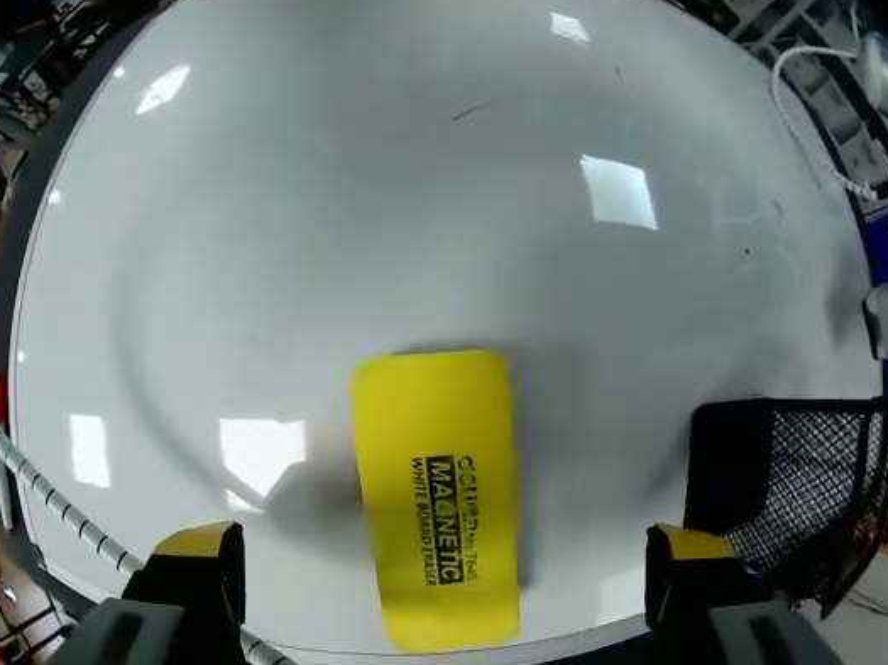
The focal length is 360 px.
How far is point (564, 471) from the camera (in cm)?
13.7
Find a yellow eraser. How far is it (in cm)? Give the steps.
Pixel: (433, 449)
Edges: (364, 505), (515, 497)
Apparent size = √((515 - 364)² + (505 - 497)²) = 151 px
Real size ≈ 4.8 cm
Depth = focal length × real size / apparent size = 360 × 4.8 / 151 = 11.4 cm
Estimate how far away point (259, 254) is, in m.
0.130
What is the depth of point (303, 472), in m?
0.129
